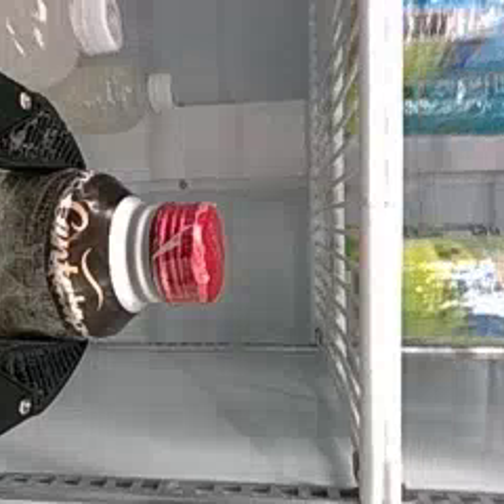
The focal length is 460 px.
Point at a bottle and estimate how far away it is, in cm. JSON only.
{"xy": [9, 253], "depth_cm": 15.9}
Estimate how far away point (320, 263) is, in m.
0.49
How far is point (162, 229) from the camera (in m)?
0.17
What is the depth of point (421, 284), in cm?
22.5
